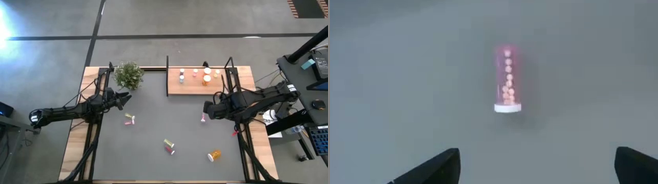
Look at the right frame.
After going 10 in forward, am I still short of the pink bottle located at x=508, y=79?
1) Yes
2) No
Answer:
2)
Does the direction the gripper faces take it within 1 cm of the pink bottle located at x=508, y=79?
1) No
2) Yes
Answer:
1)
